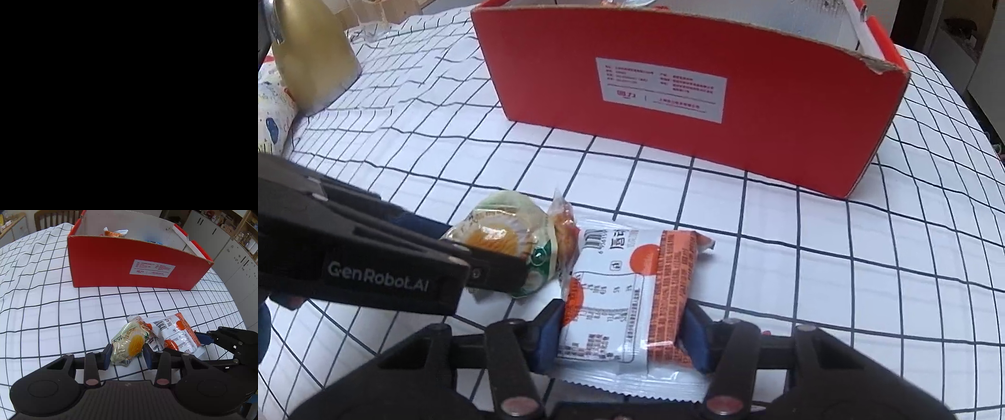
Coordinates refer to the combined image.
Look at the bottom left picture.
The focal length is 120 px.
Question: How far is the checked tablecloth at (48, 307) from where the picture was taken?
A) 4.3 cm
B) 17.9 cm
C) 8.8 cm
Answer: B

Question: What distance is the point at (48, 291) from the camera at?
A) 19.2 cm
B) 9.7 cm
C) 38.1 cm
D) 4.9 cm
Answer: A

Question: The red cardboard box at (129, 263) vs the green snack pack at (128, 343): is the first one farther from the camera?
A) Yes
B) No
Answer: A

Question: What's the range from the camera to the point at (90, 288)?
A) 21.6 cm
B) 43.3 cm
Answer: A

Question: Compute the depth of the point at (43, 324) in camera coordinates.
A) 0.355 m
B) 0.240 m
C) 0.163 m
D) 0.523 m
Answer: C

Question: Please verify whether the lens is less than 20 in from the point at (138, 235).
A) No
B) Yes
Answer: B

